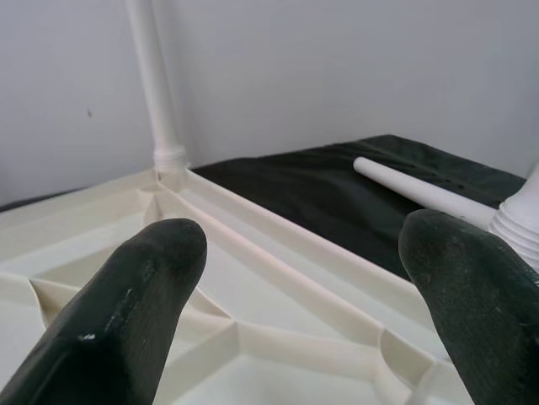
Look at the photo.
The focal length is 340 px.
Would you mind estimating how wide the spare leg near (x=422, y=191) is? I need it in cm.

3.0cm

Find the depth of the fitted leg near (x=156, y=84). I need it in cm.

47.2cm

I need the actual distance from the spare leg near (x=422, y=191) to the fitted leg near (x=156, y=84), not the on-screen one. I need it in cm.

38.7cm

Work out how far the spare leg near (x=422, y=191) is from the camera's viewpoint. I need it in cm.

44.2cm

